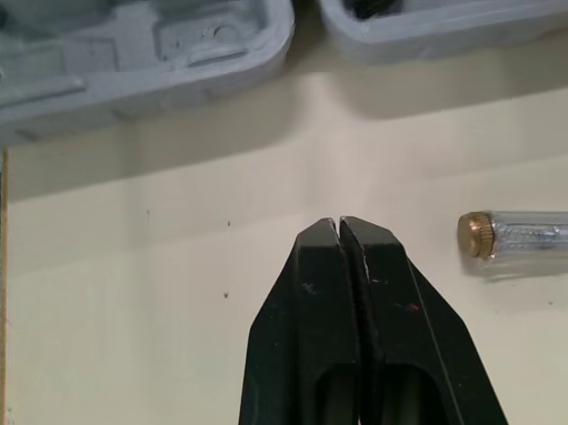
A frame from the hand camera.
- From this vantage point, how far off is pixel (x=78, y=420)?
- around 4.5 in
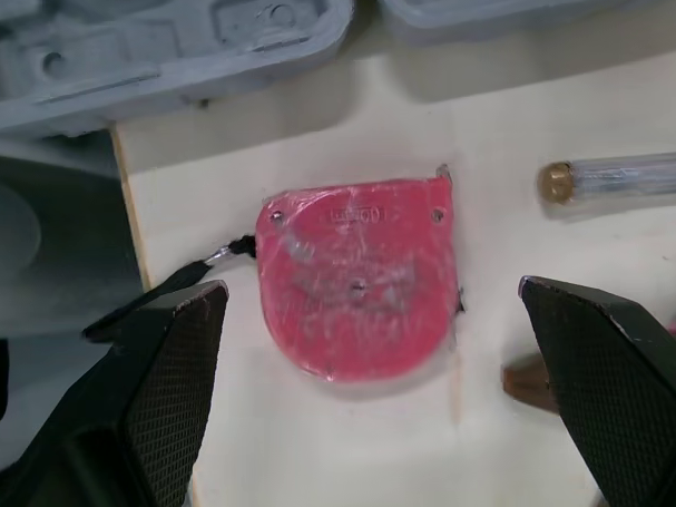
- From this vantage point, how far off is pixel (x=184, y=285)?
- around 5.2 in
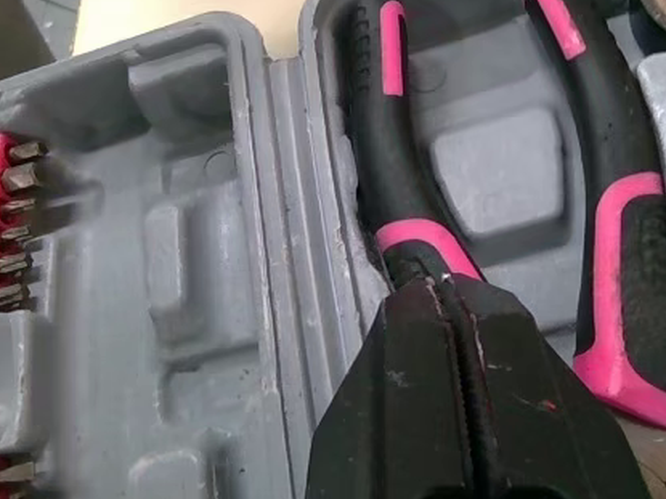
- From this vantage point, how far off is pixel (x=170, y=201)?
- around 5.7 in
